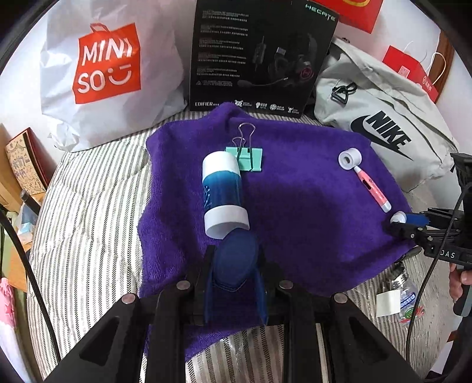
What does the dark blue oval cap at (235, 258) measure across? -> ~0.023 m.
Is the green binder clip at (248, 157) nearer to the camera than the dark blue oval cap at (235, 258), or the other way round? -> The dark blue oval cap.
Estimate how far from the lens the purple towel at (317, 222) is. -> ~0.180 m.
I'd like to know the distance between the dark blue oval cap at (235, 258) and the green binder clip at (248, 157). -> ~0.131 m.
